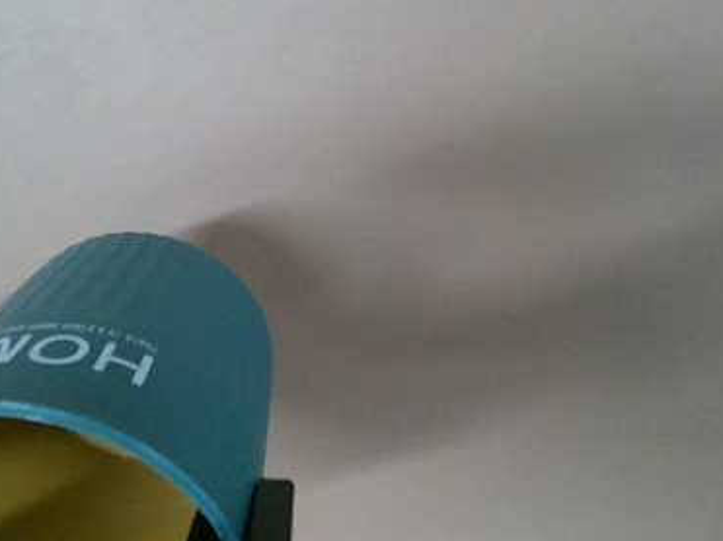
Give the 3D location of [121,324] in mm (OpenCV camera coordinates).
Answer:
(-48, 11, 147)

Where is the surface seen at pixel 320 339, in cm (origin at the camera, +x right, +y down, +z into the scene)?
(-1.6, 2.5, 27.8)

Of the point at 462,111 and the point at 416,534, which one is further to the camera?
the point at 416,534

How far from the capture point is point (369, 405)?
285 mm

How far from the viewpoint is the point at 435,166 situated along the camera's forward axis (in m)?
0.261

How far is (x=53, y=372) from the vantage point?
12.7 centimetres

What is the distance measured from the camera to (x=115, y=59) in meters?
0.251

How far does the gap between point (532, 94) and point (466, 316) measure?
0.081 meters

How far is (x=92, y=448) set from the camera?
215 millimetres

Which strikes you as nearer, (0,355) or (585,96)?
(0,355)

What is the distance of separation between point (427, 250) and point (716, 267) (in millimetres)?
100

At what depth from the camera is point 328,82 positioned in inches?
9.98

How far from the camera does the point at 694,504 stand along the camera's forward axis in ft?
0.970

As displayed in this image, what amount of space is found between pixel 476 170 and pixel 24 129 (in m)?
0.160

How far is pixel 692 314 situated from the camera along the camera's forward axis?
275 millimetres

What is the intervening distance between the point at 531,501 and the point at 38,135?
0.749ft

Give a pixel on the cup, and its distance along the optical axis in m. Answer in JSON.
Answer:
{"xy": [45, 460], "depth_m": 0.202}

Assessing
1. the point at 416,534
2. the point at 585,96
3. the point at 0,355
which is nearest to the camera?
the point at 0,355
